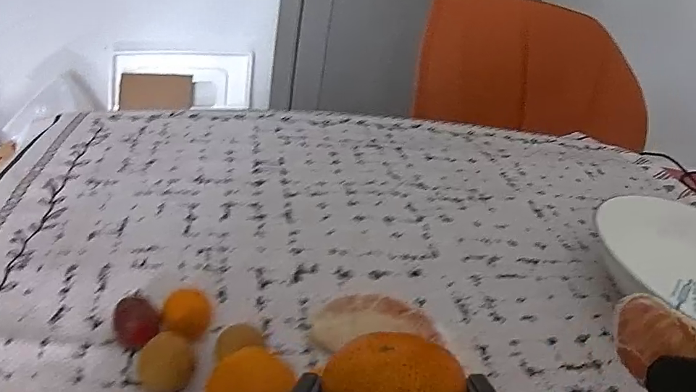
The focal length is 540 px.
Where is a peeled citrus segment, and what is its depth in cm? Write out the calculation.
Location: (355, 316)
Opposite edges: (311, 326), (428, 316)
Size in the image = sqrt((428 - 311)^2 + (326 - 316)^2) = 117 px
Physical size: about 5.8 cm
Distance = focal length * physical size / size in the image = 540 * 5.8 / 117 = 26.8 cm
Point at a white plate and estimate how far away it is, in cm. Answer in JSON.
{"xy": [673, 250], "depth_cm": 40.0}
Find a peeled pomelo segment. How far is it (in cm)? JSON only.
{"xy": [649, 329], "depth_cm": 19.4}
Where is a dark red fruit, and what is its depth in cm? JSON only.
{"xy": [134, 319], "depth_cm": 22.7}
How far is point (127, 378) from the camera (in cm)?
21.6
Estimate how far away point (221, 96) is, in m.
1.63
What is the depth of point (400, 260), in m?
0.34
